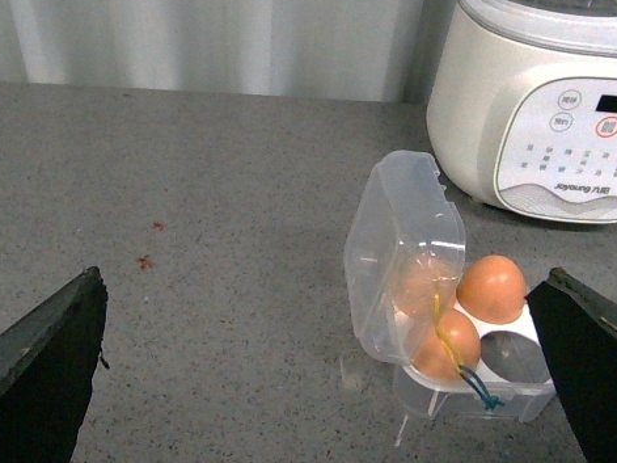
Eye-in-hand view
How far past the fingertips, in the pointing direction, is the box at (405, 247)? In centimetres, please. roughly 12.7cm
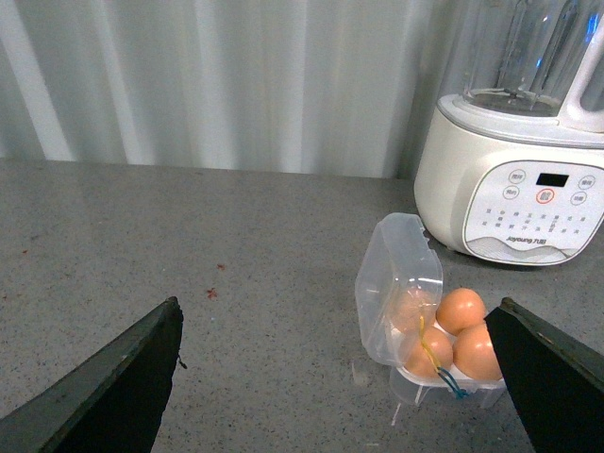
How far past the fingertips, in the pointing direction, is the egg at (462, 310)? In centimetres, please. roughly 17.5cm
